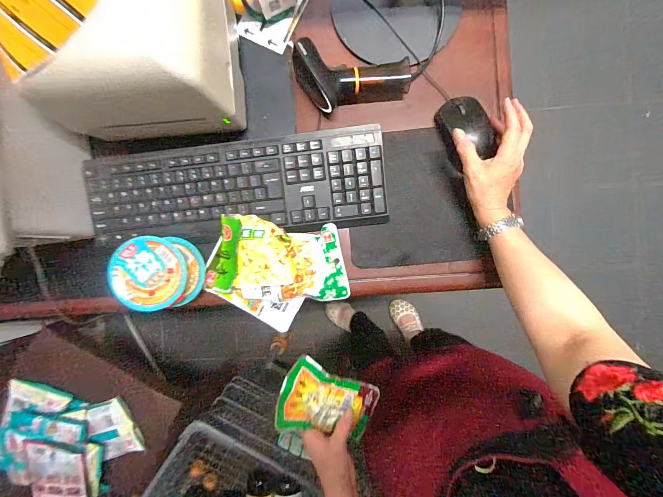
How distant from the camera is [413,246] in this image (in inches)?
19.24

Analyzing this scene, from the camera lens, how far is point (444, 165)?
0.47 metres

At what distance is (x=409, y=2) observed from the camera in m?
0.47

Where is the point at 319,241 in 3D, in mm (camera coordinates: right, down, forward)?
(-18, -10, 458)

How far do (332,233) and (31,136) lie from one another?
0.41 meters

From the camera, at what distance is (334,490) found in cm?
43.4

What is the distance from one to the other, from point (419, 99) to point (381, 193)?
0.15 metres

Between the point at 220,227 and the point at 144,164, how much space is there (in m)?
0.14

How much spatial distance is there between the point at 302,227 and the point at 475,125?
0.28 m

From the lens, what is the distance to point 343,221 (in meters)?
0.46

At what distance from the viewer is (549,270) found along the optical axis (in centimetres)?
38.0

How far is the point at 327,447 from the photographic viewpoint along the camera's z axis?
451 millimetres

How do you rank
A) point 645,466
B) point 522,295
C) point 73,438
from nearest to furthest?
point 645,466, point 522,295, point 73,438

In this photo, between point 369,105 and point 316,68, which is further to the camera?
point 369,105

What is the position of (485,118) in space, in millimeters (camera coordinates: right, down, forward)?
(210, -177, 440)

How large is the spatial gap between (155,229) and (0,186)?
0.17 m

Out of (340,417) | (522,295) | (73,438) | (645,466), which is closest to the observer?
(645,466)

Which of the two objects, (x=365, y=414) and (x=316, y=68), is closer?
(x=316, y=68)

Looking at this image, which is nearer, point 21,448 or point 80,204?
point 80,204

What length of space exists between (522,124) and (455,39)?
17.8cm

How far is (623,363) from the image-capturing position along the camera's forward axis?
277 millimetres

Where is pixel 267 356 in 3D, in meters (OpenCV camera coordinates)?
(-0.223, 0.379, 1.128)

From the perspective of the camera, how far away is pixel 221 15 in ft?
1.26
